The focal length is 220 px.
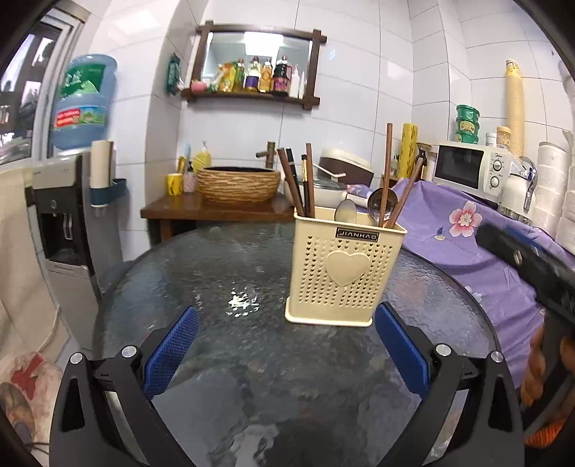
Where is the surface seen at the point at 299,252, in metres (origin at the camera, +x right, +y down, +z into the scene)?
(0.015, 0.012, 0.264)

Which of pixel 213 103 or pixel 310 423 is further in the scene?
pixel 213 103

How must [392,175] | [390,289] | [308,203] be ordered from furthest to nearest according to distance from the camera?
[392,175]
[390,289]
[308,203]

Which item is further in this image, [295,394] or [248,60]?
[248,60]

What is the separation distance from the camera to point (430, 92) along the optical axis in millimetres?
958

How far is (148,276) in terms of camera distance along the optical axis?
0.36 m

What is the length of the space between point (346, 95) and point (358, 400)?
1.45 m

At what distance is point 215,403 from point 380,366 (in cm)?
20.5

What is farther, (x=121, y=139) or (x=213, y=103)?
(x=213, y=103)

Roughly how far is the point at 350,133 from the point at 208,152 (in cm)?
85.8

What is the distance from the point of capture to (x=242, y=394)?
0.617 feet

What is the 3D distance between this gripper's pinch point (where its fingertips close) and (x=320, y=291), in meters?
0.17

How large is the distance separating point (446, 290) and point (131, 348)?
571 mm

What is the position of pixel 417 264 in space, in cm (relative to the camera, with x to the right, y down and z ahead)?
(36.8, 6.4, 54.5)

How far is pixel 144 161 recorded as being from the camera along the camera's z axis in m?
0.73

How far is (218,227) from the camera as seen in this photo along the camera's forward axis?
0.65m

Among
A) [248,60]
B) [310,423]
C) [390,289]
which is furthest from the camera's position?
[248,60]

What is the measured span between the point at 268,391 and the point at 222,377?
0.175ft

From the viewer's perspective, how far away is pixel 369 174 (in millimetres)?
1090

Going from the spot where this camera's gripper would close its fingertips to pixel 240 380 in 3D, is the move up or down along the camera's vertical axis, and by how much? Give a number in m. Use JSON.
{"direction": "down", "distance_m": 0.119}

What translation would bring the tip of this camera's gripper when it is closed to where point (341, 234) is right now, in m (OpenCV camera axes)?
(0.063, -0.043, 0.119)

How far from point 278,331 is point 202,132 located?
1.18 metres

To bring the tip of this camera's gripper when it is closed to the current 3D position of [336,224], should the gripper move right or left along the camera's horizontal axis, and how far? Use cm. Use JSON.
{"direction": "right", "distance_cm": 5.6}

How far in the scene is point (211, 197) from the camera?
0.86 m

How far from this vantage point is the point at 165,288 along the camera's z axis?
339mm

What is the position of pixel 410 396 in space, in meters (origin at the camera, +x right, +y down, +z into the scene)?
(0.149, 0.186, 0.186)

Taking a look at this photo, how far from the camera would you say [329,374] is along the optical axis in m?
0.23
